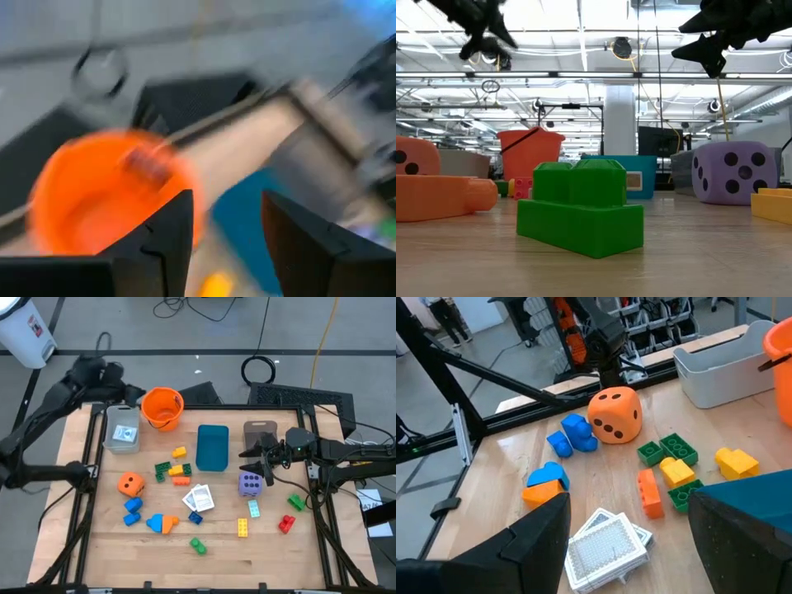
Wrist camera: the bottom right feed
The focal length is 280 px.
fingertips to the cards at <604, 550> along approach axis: 167mm
